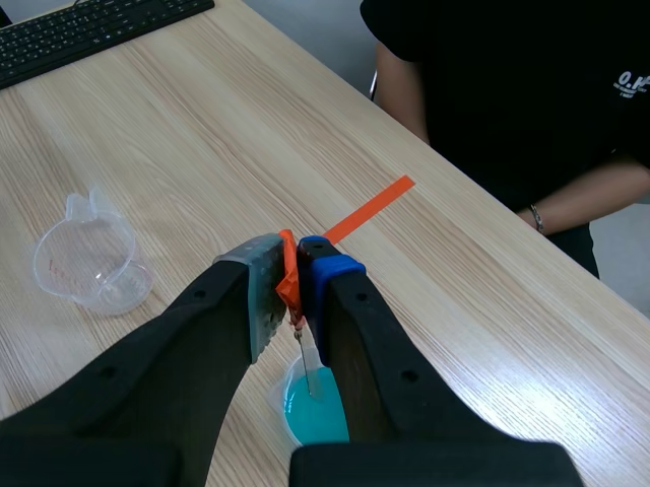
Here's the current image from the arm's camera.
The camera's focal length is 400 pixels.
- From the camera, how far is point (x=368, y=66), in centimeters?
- 97.8 cm
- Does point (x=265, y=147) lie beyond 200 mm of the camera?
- yes
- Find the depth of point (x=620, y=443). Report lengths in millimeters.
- 384 mm
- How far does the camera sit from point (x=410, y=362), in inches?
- 2.7 in
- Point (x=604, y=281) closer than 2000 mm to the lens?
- yes
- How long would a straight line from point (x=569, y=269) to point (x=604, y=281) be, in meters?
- 1.054 m
